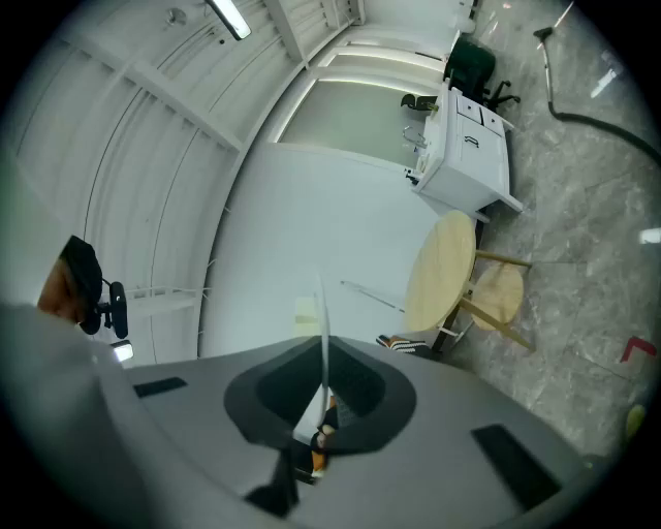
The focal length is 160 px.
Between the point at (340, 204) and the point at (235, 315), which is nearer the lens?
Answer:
The point at (340, 204), it seems.
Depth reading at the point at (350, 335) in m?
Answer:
Somewhere near 1.32 m.
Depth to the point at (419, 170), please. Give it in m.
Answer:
Close to 1.07 m.
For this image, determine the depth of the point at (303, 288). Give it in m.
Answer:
1.41 m or so.
